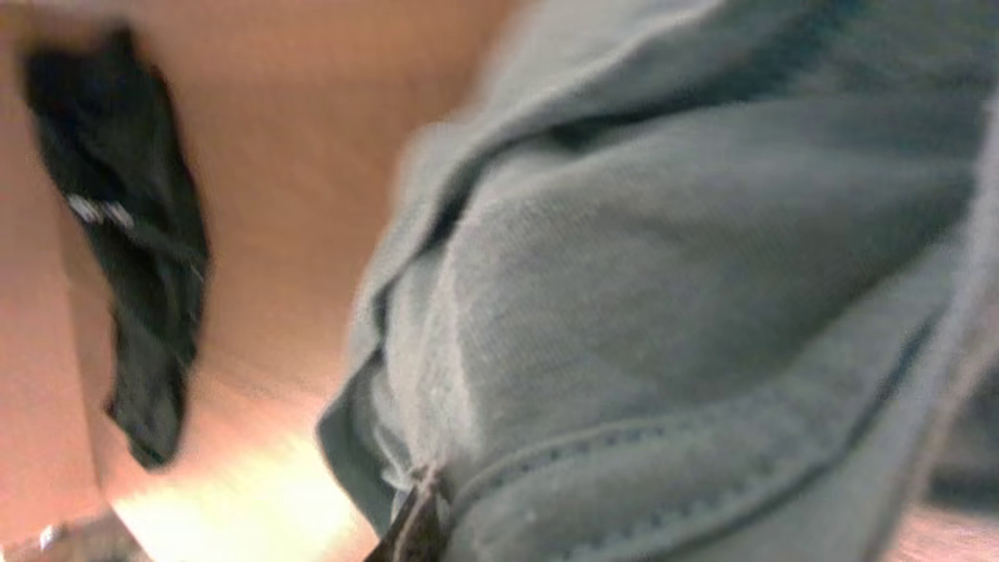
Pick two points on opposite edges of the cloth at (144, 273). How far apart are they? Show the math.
Real size ≈ 38.6 cm
Opposite edges: (87, 54), (182, 418)
Size in the image = √((182 − 87)² + (418 − 54)²) = 376 px
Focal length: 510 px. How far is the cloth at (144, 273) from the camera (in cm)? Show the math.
Depth = focal length × real size / size in the image = 510 × 38.6 / 376 = 52.4 cm
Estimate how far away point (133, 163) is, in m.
0.459
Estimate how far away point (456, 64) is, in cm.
26.4
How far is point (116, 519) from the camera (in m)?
0.826
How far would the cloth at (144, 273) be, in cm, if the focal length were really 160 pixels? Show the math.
Depth = focal length × real size / size in the image = 160 × 38.6 / 376 = 16.4 cm
